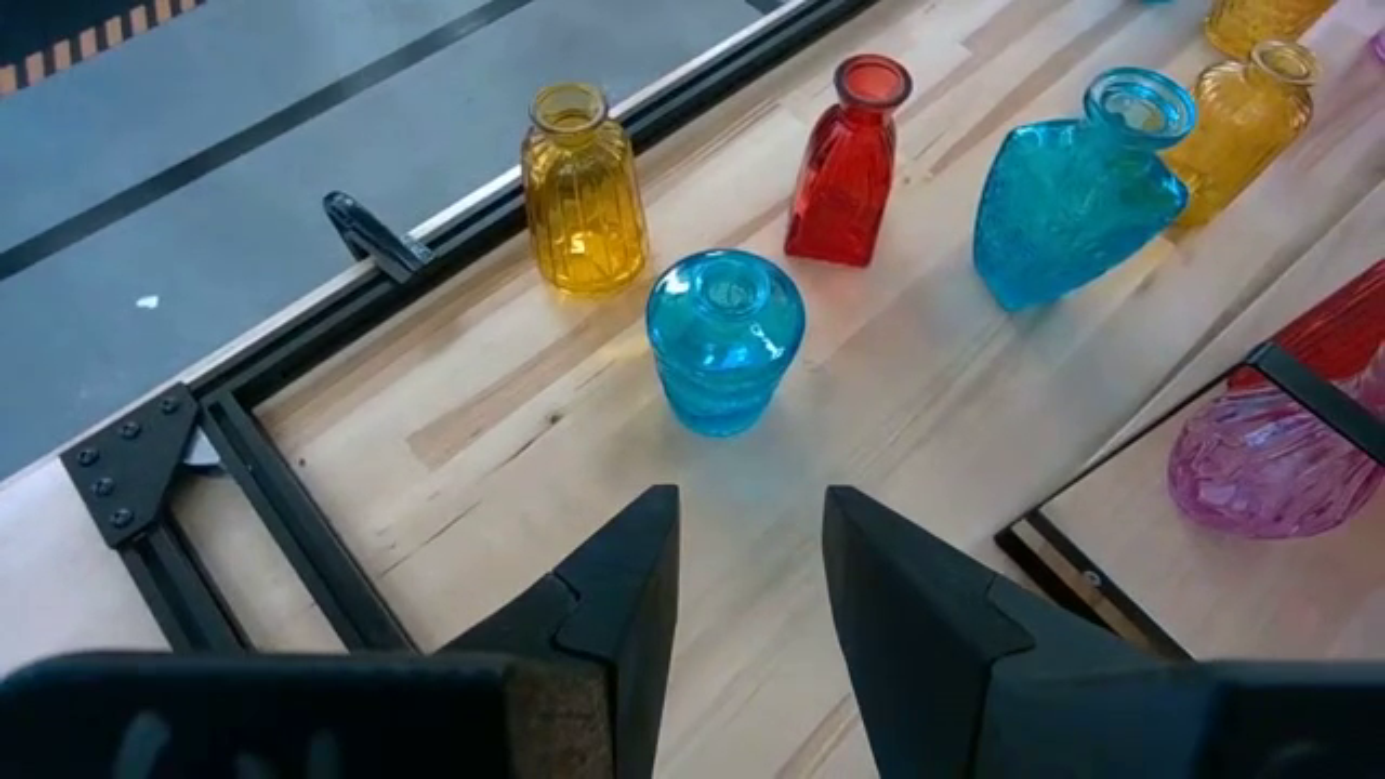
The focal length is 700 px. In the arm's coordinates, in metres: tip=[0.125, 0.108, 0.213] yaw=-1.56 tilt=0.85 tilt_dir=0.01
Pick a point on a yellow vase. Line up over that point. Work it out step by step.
Yellow vase: pixel (589, 241)
Going straight down, the gripper lands at: (721, 687)
Error right in the image ≈ -0.066 m
Error up in the image ≈ 0.210 m
Image right, in the arm's axes = (cos(yaw), sin(yaw)) = (cos(-1.56), sin(-1.56)) = (0.011, -1.000)
Image up, in the arm's axes = (-sin(yaw), cos(yaw)) = (1.000, 0.011)
Move = error right × image right + error up × image up = -0.066 × (0.011, -1.000) + 0.210 × (1.000, 0.011) = (0.209, 0.068) m
New position = tip + move = (0.125, 0.108) + (0.209, 0.068) = (0.334, 0.176) m
Distance to move = √(0.209² + 0.068²) = 0.220 m
Lined up already (within 0.02 m)? 0.220 ≥ 0.02, so no
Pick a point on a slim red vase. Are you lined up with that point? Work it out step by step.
Slim red vase: pixel (849, 161)
Going straight down, the gripper lands at: (721, 687)
Error right in the image ≈ 0.068 m
Error up in the image ≈ 0.241 m
Image right, in the arm's axes = (cos(yaw), sin(yaw)) = (cos(-1.56), sin(-1.56)) = (0.011, -1.000)
Image up, in the arm's axes = (-sin(yaw), cos(yaw)) = (1.000, 0.011)
Move = error right × image right + error up × image up = 0.068 × (0.011, -1.000) + 0.241 × (1.000, 0.011) = (0.242, -0.065) m
New position = tip + move = (0.125, 0.108) + (0.242, -0.065) = (0.367, 0.043) m
Distance to move = √(0.242² + (-0.065)²) = 0.251 m
Lined up (within 0.02 m)? 0.251 ≥ 0.02, so no
